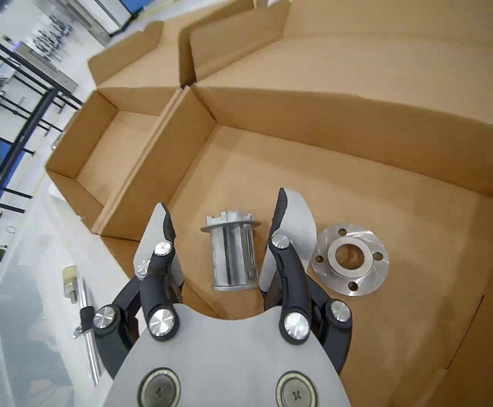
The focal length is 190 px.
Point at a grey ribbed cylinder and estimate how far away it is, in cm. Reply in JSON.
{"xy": [232, 254], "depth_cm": 15.3}
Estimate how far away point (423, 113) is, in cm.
10.8
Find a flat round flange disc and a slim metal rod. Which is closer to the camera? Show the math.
Flat round flange disc: at (351, 260), depth ≈ 14.7 cm
Slim metal rod: at (88, 335), depth ≈ 25.5 cm
Depths: 14.7 < 25.5
Closer: flat round flange disc
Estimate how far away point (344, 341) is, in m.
0.063
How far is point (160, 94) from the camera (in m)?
0.282
